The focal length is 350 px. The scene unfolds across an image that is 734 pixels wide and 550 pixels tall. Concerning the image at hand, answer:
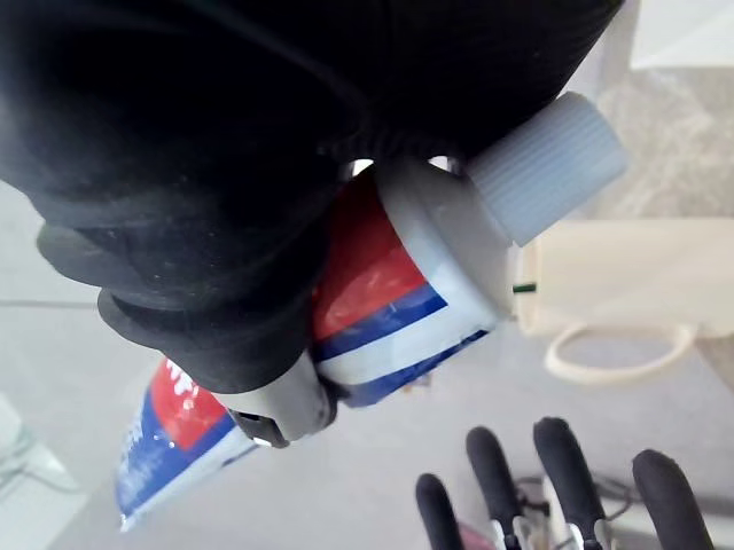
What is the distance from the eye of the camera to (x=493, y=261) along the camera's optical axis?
0.08m

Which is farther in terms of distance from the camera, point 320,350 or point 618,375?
point 618,375

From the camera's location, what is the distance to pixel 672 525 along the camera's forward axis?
0.13m

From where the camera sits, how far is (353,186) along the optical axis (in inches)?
3.13

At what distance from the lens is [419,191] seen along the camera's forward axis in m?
0.07

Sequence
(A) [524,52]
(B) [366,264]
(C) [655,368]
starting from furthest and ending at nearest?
(C) [655,368] > (B) [366,264] > (A) [524,52]

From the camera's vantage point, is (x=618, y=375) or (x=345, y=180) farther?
(x=618, y=375)

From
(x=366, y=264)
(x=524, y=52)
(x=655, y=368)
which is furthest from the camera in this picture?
(x=655, y=368)

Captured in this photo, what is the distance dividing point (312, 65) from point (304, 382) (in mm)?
68

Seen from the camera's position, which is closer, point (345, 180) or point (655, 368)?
point (345, 180)

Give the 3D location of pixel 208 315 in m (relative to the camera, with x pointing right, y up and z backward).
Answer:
(-0.026, -0.005, -0.061)

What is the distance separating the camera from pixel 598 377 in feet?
0.67

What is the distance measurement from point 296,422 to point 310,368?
0.01m

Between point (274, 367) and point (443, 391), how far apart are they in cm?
70.0

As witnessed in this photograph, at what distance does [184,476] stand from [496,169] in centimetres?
11.6

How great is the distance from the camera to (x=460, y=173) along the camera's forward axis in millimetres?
77

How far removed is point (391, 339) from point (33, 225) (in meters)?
0.92

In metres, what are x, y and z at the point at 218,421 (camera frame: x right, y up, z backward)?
(-0.037, -0.036, -0.093)

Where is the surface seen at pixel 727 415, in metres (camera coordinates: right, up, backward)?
(0.640, -0.221, -0.580)

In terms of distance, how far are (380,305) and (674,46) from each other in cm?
41.8

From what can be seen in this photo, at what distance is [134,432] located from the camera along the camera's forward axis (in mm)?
108

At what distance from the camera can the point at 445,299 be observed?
2.96 inches

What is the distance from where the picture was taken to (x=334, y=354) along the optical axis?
8.8 centimetres
